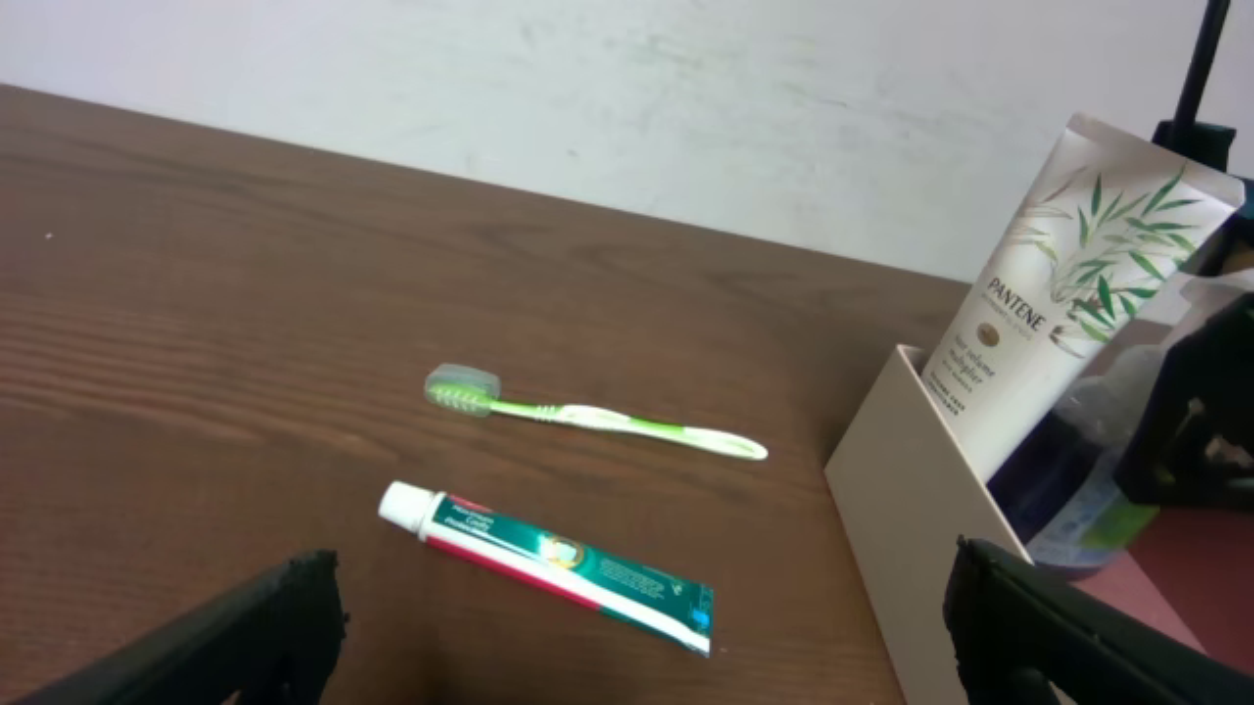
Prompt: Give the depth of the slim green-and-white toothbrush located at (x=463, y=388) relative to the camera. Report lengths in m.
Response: 0.333

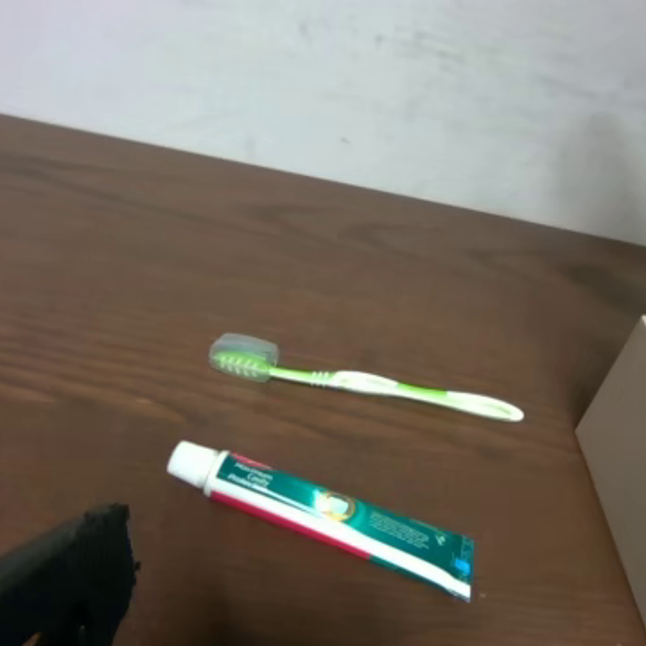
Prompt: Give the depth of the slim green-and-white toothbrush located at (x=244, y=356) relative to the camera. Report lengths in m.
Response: 0.333

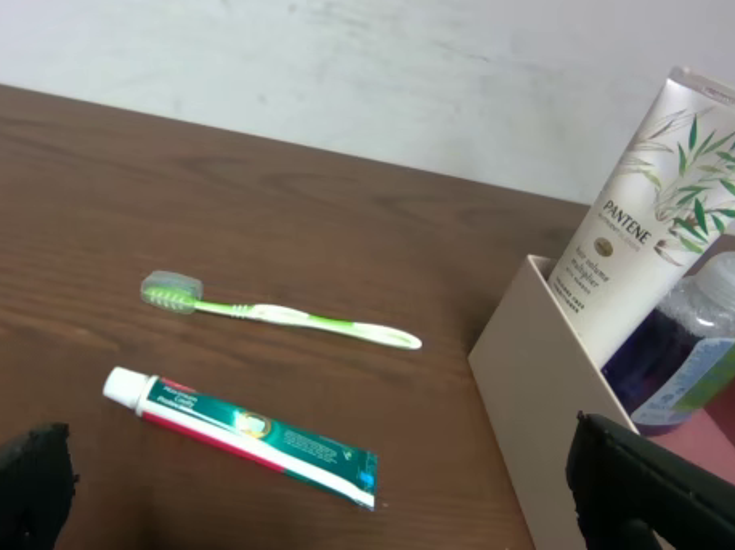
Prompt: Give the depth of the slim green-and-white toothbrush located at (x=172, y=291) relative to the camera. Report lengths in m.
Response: 0.333

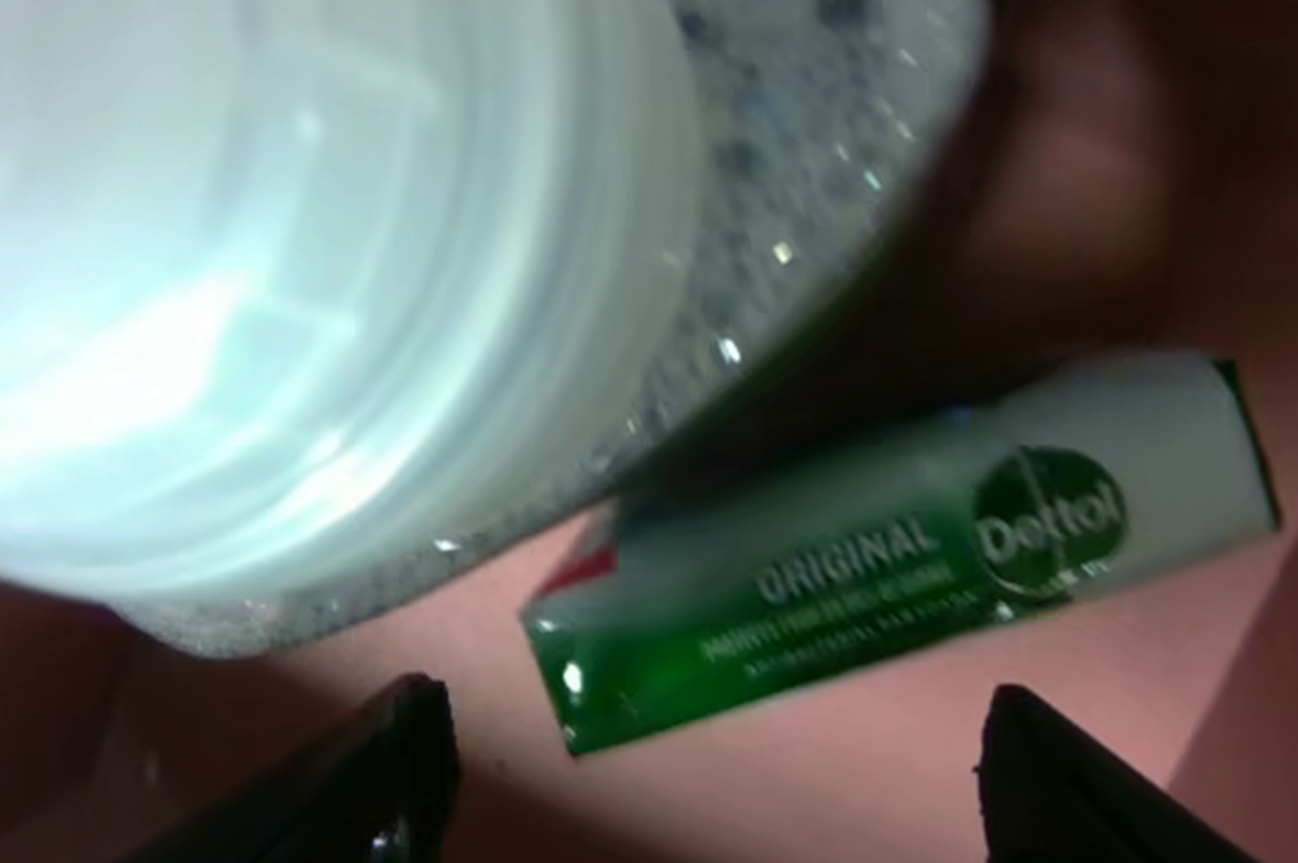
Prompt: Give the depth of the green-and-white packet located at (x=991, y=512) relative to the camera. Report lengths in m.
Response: 0.097

